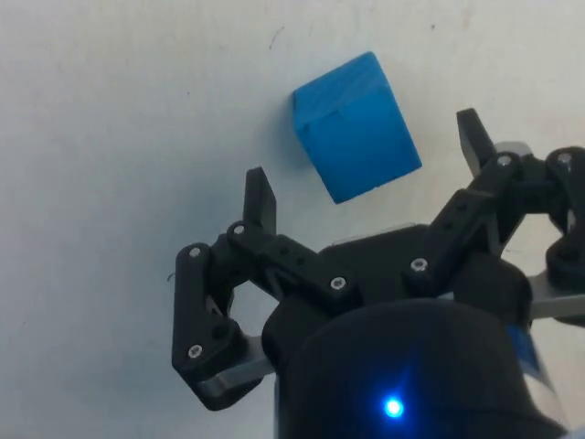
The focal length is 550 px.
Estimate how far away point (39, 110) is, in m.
0.314
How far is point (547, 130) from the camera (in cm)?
32.6
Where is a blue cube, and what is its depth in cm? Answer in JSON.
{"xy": [350, 127], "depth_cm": 26.4}
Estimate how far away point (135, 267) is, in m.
0.377
